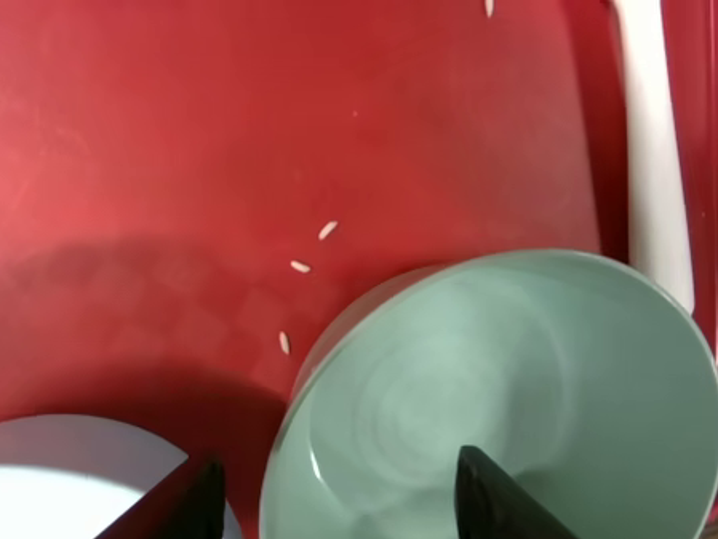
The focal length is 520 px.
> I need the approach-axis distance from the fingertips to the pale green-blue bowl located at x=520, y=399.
About 6.4 cm, forward only.
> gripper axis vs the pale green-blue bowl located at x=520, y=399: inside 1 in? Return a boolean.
false
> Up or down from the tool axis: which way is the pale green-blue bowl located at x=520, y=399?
Move down.
